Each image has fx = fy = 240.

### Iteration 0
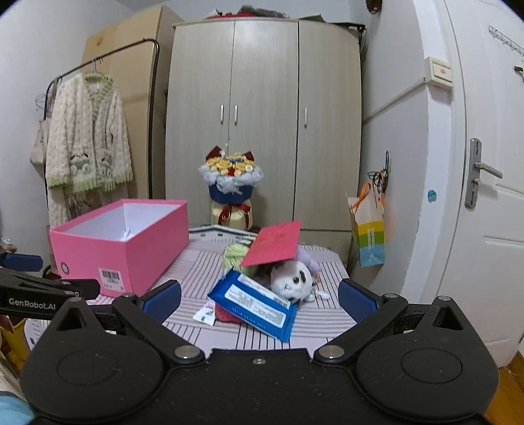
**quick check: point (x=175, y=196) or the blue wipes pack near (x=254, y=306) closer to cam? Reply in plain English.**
The blue wipes pack near (x=254, y=306) is closer to the camera.

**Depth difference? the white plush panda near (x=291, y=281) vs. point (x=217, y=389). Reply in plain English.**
337 millimeters farther.

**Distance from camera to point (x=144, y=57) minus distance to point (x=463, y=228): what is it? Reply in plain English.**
The gap is 569 millimeters.


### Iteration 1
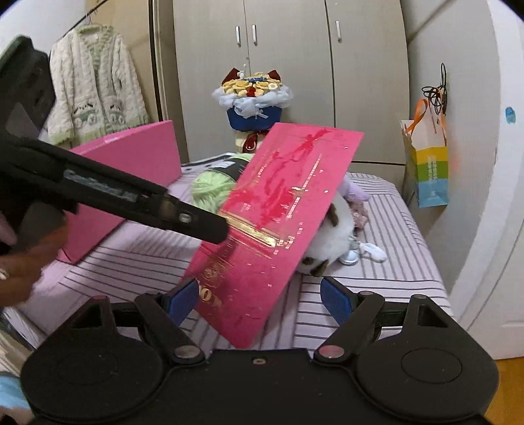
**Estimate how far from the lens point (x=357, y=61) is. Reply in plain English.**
It's roughly 797 millimeters from the lens.

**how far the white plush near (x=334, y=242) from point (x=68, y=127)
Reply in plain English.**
About 1161 millimeters, straight-line.


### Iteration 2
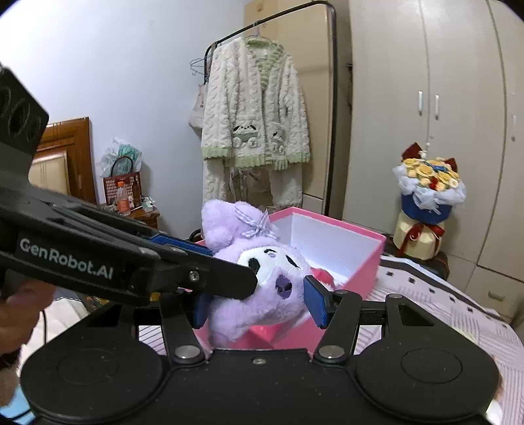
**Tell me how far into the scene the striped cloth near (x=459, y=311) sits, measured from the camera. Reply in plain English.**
That's 346 millimeters.

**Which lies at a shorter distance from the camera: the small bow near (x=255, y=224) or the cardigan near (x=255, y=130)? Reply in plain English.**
Pretty sure it's the small bow.

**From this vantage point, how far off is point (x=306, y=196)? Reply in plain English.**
It's roughly 1414 millimeters from the lens.

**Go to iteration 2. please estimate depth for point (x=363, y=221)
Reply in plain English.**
That's 1084 millimeters.

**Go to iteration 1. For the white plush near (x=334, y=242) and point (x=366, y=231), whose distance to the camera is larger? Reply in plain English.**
Point (x=366, y=231) is the more distant one.

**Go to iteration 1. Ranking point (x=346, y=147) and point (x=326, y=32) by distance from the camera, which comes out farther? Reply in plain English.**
Point (x=326, y=32) is more distant.

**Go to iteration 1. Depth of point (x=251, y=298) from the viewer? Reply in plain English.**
I'd estimate 156 millimeters.

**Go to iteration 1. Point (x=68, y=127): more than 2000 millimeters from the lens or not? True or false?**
false

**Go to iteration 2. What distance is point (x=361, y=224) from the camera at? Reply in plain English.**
I'd say 1095 millimeters.

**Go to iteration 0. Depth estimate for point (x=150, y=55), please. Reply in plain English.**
Somewhere near 1154 millimeters.

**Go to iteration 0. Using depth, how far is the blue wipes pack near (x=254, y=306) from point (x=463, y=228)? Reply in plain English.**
I'd say 724 millimeters.

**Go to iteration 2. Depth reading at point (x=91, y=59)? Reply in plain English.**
913 millimeters, roughly.

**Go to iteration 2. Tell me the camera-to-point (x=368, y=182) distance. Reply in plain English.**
It's about 1018 millimeters away.

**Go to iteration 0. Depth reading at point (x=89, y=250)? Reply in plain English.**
Roughly 337 millimeters from the viewpoint.

